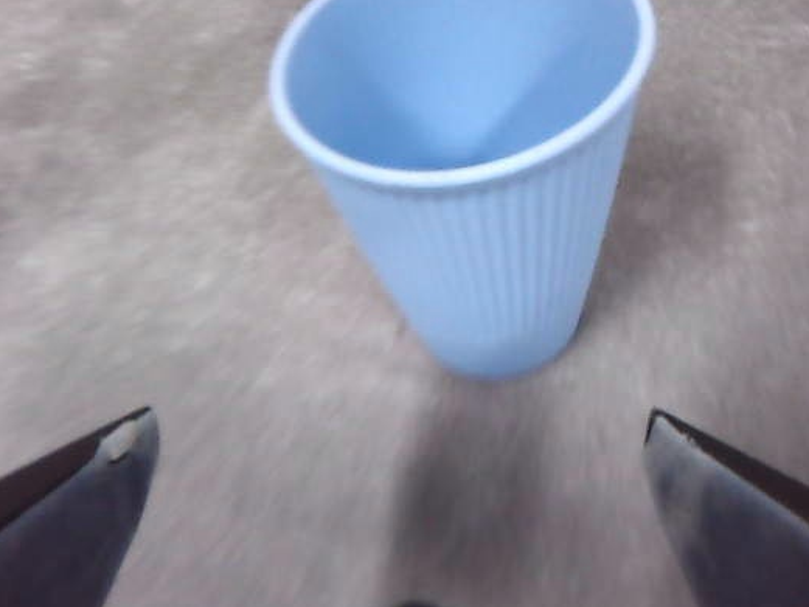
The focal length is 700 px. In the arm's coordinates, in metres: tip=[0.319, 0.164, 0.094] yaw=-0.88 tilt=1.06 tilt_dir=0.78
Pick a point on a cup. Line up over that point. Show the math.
Cup: pixel (452, 84)
Where the gripper would land: (446, 559)
Error right in the picture: about 0.014 m
Error up in the picture: about 0.101 m
Picture right, in the arm's axes = (cos(yaw), sin(yaw)) = (cos(-0.88), sin(-0.88)) = (0.637, -0.771)
Picture up, in the arm's axes = (-sin(yaw), cos(yaw)) = (0.771, 0.637)
Move = error right * picture right + error up * picture up = 0.014 * (0.637, -0.771) + 0.101 * (0.771, 0.637) = (0.087, 0.054) m
New position = tip + move = (0.319, 0.164) + (0.087, 0.054) = (0.406, 0.218) m
Distance to move = sqrt(0.087^2 + 0.054^2) = 0.102 m
Lined up to begin with (within 0.02 m)? 0.102 >= 0.02, so no
